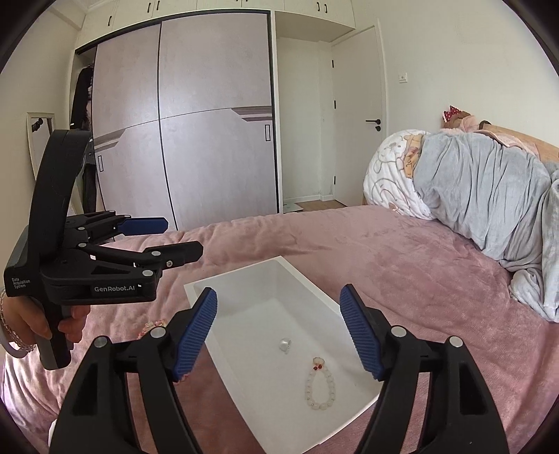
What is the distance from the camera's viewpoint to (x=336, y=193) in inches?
103.35

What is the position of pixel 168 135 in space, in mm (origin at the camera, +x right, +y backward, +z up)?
(-857, -1387, 749)

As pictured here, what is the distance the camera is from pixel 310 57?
1887 mm

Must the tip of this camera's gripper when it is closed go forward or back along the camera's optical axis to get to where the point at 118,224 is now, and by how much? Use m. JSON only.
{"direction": "forward", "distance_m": 0.041}

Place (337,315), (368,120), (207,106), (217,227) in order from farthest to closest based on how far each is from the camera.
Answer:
1. (368,120)
2. (207,106)
3. (217,227)
4. (337,315)

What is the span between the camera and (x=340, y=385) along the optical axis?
251mm

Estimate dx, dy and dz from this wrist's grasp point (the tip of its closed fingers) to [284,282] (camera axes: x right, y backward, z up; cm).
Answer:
(0.8, -25.2, -5.5)

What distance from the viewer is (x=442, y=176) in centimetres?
60.3

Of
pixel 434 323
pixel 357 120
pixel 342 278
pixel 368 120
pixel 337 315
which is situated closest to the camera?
pixel 337 315

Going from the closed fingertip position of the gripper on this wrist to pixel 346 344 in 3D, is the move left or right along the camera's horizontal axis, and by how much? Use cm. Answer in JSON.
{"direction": "right", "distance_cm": 9.2}

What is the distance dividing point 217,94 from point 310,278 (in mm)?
1571

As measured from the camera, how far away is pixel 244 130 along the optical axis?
156.3 cm

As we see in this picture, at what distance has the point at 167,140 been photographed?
4.590 ft

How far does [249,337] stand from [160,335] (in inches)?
11.82

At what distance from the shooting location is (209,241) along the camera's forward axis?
1.889 feet

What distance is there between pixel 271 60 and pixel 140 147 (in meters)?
1.279

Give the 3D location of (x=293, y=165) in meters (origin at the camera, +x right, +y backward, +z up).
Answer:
(0.166, -2.427, 0.777)

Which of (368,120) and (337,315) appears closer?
(337,315)

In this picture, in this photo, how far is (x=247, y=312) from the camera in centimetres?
39.6

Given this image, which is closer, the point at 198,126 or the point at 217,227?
the point at 217,227

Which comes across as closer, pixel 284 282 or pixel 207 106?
pixel 284 282

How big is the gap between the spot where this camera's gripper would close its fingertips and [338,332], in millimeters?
196

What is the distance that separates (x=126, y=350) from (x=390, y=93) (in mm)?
2054

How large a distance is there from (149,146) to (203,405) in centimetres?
174.0

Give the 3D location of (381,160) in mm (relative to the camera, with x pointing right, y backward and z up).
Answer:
(450, -833, 314)

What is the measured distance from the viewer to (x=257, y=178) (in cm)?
176.5

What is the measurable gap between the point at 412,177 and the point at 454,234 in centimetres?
28.7
